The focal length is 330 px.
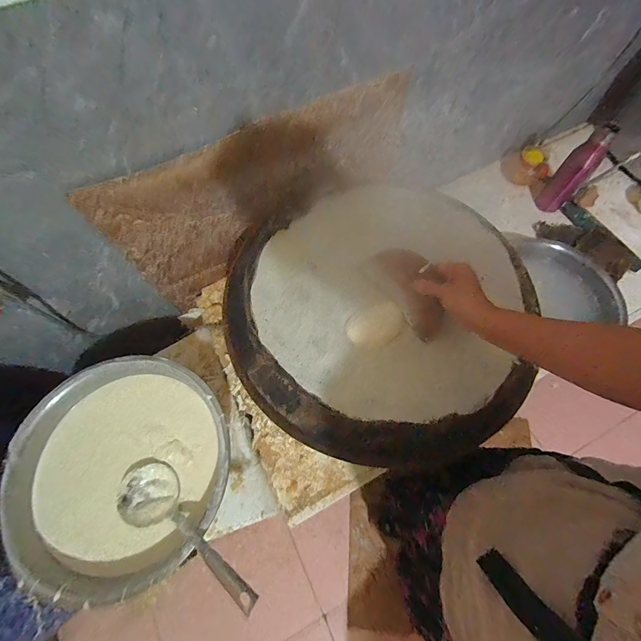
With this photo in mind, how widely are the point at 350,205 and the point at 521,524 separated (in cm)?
57.8

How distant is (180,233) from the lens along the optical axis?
71.2 cm

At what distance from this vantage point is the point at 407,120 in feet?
2.565

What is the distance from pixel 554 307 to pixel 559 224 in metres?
0.312

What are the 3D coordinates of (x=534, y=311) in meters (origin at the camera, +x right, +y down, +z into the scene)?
(0.370, -0.015, 0.563)

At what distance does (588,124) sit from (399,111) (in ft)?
2.781

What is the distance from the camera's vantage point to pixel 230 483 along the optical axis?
708 millimetres

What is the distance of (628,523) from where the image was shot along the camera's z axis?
350 millimetres

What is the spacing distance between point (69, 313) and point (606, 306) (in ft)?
4.286

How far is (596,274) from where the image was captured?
2.711 feet

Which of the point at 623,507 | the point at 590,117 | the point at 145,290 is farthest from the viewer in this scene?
the point at 590,117

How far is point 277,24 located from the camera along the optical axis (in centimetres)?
47.7

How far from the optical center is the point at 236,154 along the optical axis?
615mm

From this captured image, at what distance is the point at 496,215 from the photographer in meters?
1.001

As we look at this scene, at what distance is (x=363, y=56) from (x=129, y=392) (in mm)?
811

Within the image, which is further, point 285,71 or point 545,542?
point 285,71

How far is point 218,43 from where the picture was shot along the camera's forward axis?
0.461 meters

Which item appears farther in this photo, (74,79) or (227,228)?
(227,228)

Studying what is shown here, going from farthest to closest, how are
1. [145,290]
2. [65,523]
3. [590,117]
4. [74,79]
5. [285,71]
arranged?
1. [590,117]
2. [145,290]
3. [65,523]
4. [285,71]
5. [74,79]

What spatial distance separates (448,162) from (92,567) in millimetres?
1283

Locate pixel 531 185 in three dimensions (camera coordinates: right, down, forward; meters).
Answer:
(0.678, -0.434, 1.048)

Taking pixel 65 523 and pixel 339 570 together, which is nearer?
pixel 65 523

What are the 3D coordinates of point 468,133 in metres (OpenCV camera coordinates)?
(0.419, -0.528, 0.924)
